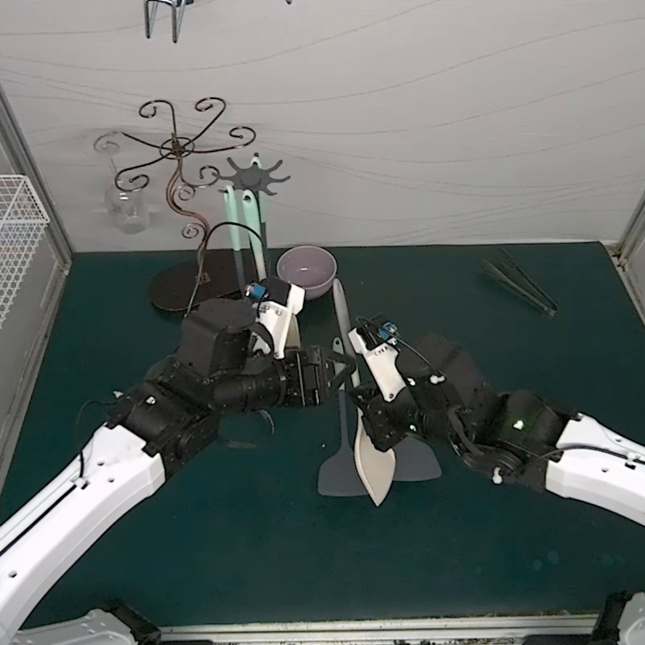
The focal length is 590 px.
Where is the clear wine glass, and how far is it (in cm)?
(123, 205), 100.7 cm
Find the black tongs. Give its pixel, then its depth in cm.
(536, 297), 115.9 cm
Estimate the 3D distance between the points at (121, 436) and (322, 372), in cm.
22.6
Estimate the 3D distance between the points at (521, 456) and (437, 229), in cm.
72.2
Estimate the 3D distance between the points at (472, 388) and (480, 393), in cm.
1.5
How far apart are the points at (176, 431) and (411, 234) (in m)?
0.787
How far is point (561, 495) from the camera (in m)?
0.538
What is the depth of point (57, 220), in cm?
118.4
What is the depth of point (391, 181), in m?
1.223
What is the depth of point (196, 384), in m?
0.570
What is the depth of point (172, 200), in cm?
100.9
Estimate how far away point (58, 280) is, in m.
1.241
